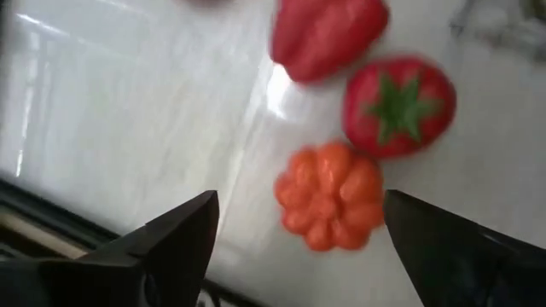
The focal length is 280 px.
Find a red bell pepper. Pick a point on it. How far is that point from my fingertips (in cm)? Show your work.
Where the fingertips would meet: at (301, 204), depth ≈ 11.0 cm
Red bell pepper: at (325, 34), depth ≈ 16.2 cm
Ahead = object depth - fingertip depth = 16.2 - 11.0 = 5.2 cm
Right of the fingertips ≈ 1.9 cm
Down from the fingertips ≈ -9.1 cm
Total distance = √(ahead² + right² + down²) = √(5.2² + 1.9² + (-9.1)²) = 10.7 cm
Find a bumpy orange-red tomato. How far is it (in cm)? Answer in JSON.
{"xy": [331, 195], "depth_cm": 18.1}
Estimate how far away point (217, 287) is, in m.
0.275
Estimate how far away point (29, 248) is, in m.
0.280
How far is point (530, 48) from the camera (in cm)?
19.5
